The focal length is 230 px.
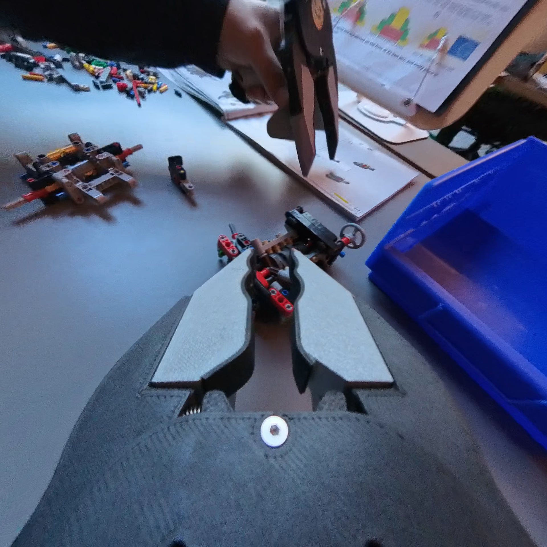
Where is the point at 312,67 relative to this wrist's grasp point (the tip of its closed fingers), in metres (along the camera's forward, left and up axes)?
(0.086, -0.041, 0.200)

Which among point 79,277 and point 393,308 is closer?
point 79,277

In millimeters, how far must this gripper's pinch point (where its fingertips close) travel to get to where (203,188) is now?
159

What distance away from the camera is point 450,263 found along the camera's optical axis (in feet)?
0.894

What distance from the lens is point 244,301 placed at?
0.302 feet

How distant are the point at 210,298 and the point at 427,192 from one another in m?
0.163

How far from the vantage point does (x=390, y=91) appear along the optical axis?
1.222 ft

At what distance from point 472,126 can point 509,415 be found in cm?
197.3

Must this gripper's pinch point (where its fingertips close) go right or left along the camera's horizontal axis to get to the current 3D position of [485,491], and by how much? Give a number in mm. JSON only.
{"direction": "right", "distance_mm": 42}

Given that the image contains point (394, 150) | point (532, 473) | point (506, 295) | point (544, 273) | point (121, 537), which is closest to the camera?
point (121, 537)

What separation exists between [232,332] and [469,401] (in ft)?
0.698

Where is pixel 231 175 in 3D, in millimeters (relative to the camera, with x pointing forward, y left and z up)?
(288, 52, 123)

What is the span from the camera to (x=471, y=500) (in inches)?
1.61

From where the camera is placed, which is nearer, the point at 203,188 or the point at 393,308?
the point at 393,308

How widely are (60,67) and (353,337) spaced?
0.560m

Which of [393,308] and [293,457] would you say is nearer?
[293,457]

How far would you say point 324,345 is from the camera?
7.4 cm

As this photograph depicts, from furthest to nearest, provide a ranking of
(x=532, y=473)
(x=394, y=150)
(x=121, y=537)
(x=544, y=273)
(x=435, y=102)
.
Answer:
(x=394, y=150) > (x=435, y=102) > (x=544, y=273) > (x=532, y=473) > (x=121, y=537)

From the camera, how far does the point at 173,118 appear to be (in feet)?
1.105

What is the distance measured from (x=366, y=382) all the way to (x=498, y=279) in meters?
0.321

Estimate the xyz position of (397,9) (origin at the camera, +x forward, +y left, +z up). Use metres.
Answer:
(0.365, -0.196, 0.420)

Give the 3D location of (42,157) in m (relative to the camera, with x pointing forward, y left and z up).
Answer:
(0.209, 0.210, 0.105)

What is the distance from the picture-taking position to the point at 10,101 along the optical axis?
0.281 meters

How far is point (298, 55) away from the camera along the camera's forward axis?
0.714 feet

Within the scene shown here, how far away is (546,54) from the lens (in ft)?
3.442

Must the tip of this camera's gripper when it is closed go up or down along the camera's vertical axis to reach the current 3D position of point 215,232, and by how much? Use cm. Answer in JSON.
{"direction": "up", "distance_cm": 2.7}

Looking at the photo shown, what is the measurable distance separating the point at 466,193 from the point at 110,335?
1.221ft
